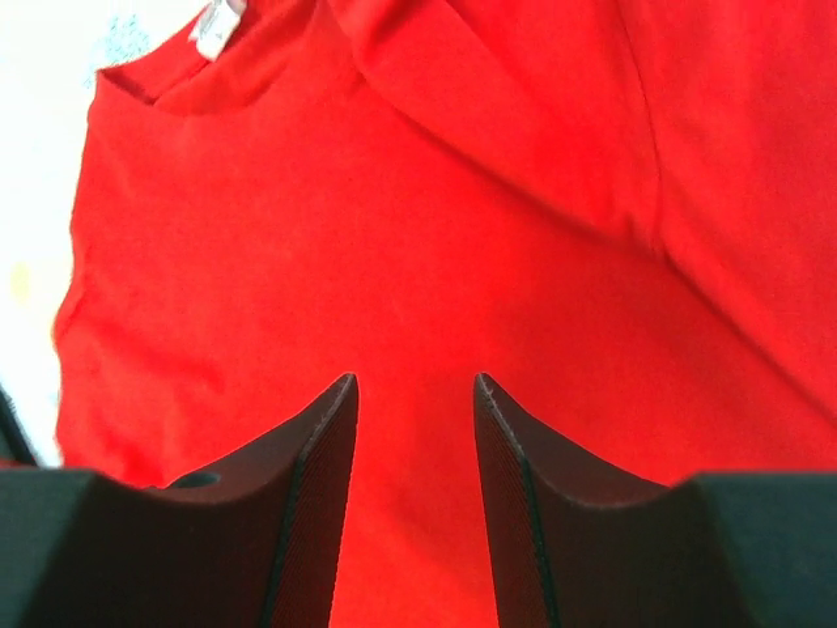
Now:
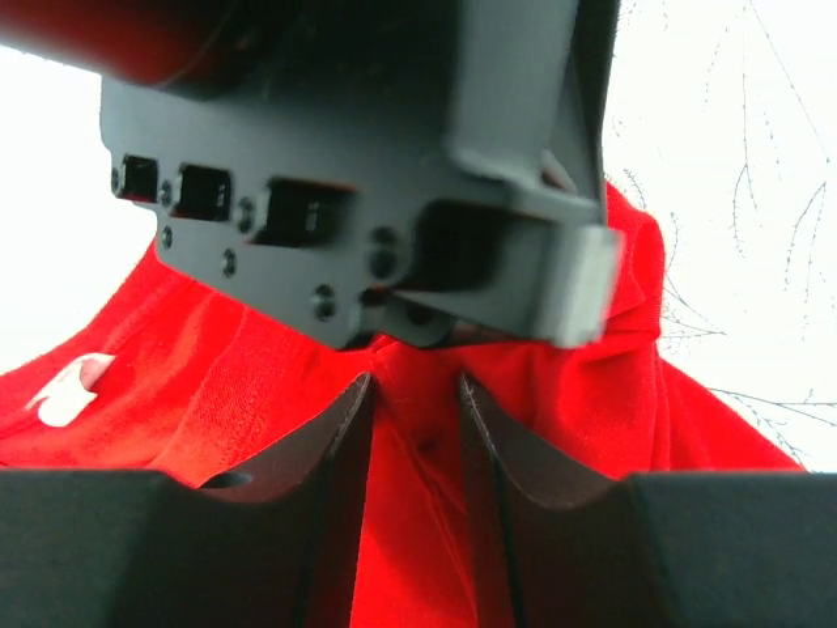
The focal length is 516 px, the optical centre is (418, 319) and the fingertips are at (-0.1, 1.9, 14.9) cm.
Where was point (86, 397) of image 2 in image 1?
[232, 20]
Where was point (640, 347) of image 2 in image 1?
out of view
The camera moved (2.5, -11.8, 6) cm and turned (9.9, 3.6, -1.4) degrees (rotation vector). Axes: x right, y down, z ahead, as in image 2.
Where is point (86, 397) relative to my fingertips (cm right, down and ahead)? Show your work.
Same point in image 1: (232, 20)
Lens distortion: small
Corrected for the turn = (232, 20) rotated by (-9.9, -3.6, 1.4) degrees = (217, 120)
Parallax in y = 120 - 397 = -277 px
Pixels from centre = 120 - 319 = -199 px
Depth = (focal length * move down - pixels from centre * move ahead) / parallax = (516 * (-11.8) - (-199) * 6) / (-277) = (-6088.8 - (-1194)) / (-277) = -4894.8 / (-277) = 17.7 cm
Right of the camera ~ -11.6 cm
Down from the camera ~ 2.7 cm
Offset = (right, down, depth) - fingertips = (-11.6, 2.7, 17.7) - (-0.1, 1.9, 14.9) = (-11.5, 0.8, 2.8) cm
Between the fingers? no
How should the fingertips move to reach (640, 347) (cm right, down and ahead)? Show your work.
Same point in image 1: out of view, so can't triangulate
Depth ~ 13.0 cm
Right of the camera = (x - centre x) * depth / focal length = (640 - 418) * 13.0 / 516 = 5.6 cm
Down from the camera = (y - centre y) * depth / focal length = (347 - 319) * 13.0 / 516 = 0.7 cm
Offset = (right, down, depth) - fingertips = (5.6, 0.7, 13.0) - (-0.1, 1.9, 14.9) = (5.7, -1.2, -1.9) cm
Between the fingers? no
